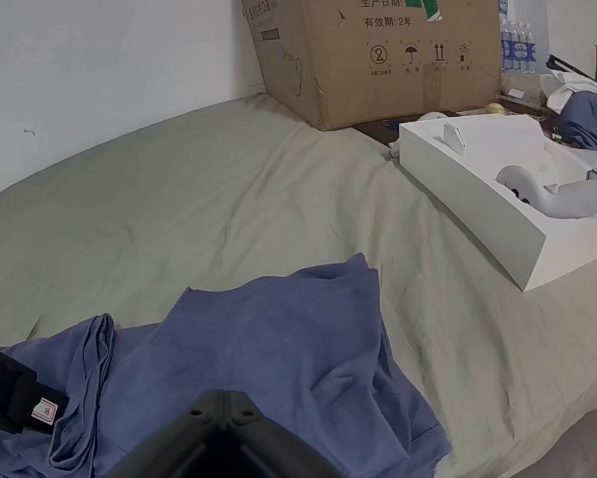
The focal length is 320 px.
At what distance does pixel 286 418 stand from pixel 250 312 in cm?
8.3

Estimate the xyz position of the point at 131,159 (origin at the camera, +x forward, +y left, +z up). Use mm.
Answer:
(713, 412, 211)

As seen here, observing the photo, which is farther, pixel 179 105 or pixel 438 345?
pixel 179 105

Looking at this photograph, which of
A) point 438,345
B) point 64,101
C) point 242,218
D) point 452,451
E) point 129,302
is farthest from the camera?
point 64,101

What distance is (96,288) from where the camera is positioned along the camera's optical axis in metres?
0.31

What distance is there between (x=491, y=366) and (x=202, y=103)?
1167 mm

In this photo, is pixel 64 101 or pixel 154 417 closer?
pixel 154 417

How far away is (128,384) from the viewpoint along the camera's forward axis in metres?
0.18

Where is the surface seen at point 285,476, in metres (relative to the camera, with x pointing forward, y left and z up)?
(0.059, 0.000, -0.053)

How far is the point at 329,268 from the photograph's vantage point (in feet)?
0.83

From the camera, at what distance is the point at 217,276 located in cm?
31.3

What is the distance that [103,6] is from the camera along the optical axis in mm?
767

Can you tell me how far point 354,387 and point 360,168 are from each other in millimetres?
359

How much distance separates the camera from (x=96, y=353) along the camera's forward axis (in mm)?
208

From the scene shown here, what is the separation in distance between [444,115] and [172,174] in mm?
505

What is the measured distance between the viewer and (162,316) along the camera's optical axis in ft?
0.90

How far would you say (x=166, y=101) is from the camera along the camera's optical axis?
103.2cm

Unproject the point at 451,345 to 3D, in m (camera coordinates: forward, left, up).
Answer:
(0.223, -0.122, -0.077)

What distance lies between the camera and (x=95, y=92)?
0.92 m

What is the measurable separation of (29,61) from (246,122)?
88.6cm

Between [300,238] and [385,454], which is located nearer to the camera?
[385,454]

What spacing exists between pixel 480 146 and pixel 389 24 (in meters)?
0.36

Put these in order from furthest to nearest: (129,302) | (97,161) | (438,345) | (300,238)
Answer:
(97,161)
(300,238)
(129,302)
(438,345)
